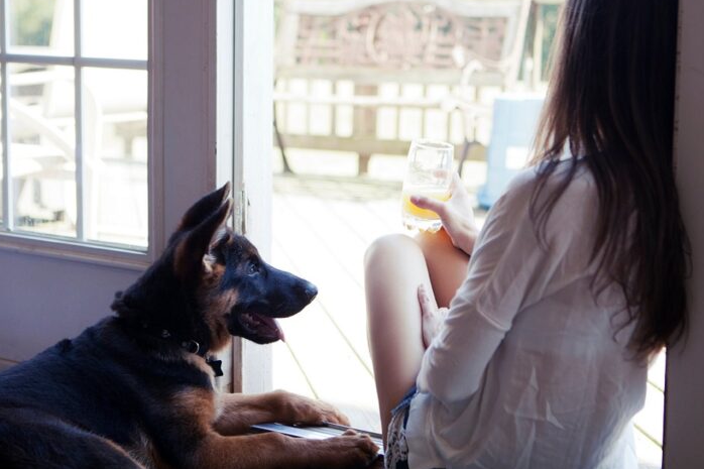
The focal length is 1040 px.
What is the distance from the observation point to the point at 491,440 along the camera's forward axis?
1913 millimetres

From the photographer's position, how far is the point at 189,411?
2.28 meters

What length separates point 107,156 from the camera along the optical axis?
2.89 m

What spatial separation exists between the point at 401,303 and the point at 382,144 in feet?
15.8

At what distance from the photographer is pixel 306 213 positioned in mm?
5743

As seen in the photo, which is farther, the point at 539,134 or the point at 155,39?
the point at 155,39

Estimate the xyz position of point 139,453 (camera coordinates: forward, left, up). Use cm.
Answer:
(219, 45, -46)

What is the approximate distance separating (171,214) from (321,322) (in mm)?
1200

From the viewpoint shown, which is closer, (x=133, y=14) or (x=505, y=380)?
(x=505, y=380)

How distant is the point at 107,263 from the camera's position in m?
2.88

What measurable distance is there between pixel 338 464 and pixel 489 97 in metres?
4.63

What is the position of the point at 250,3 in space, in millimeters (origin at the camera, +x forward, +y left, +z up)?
(2714, 265, 605)

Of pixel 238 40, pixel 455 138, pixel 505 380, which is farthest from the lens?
pixel 455 138

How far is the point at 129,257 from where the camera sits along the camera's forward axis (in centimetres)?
285

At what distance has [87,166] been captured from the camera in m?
2.91

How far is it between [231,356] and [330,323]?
104cm

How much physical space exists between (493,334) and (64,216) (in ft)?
5.21

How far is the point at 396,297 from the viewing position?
222cm

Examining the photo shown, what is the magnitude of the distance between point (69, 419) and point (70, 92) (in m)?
1.12

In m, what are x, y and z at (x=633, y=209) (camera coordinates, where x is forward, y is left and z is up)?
(1.81, -0.49, 0.04)

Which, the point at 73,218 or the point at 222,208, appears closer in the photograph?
the point at 222,208

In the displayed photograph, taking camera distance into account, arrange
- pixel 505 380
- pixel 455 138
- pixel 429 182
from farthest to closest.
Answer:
pixel 455 138 → pixel 429 182 → pixel 505 380

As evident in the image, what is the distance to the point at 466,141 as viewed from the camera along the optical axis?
6.46 meters
